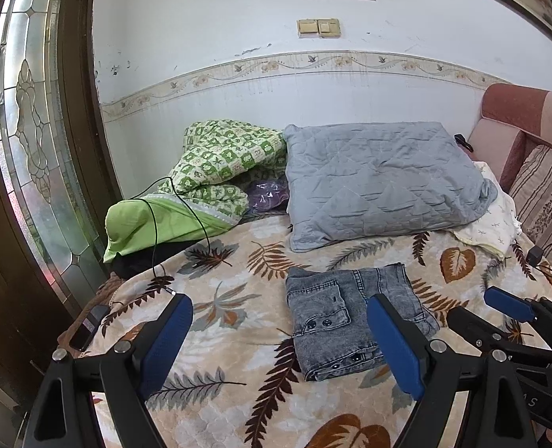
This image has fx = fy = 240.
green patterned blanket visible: yes
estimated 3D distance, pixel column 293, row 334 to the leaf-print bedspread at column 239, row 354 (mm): 95
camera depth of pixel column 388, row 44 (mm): 734
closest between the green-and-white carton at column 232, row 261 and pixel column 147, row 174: green-and-white carton not found
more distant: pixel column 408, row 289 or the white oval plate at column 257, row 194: no white oval plate in view
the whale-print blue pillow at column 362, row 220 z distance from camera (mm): can't see any whale-print blue pillow
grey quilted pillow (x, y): column 382, row 188
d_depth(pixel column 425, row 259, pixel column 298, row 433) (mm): 291
